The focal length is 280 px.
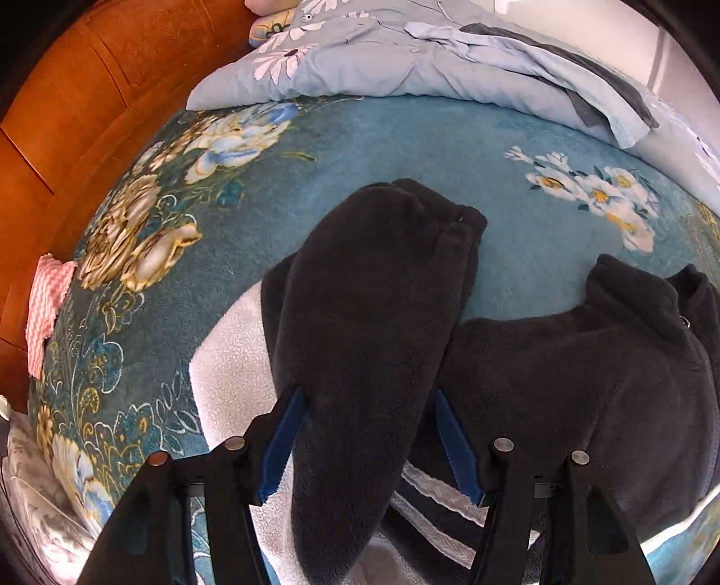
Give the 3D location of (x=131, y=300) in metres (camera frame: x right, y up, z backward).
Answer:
(-0.249, 0.015, -0.217)

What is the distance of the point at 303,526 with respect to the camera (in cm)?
8.8

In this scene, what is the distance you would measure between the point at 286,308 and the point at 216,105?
487 millimetres

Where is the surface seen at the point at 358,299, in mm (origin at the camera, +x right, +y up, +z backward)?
(-3, 7, -130)

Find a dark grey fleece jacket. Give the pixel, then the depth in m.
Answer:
(563, 374), 0.114 m

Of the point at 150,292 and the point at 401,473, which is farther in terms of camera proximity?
the point at 150,292

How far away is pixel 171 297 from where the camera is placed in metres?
0.21

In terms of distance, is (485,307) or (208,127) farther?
(208,127)

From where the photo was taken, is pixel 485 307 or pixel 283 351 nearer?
pixel 283 351

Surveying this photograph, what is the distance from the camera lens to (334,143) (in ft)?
0.84

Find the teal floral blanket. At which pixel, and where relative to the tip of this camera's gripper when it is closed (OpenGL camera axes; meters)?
(405, 144), offset (0.042, 0.209, -0.110)

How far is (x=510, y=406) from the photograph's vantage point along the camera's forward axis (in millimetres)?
112

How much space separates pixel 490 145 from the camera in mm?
230

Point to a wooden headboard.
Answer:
(90,99)

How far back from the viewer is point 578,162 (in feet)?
0.69

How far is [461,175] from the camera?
0.705 feet

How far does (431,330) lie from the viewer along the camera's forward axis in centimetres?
12.0

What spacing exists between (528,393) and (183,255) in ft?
0.98

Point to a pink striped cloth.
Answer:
(45, 311)

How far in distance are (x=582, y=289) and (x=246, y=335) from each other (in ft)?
0.76

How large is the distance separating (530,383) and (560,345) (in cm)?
3.1
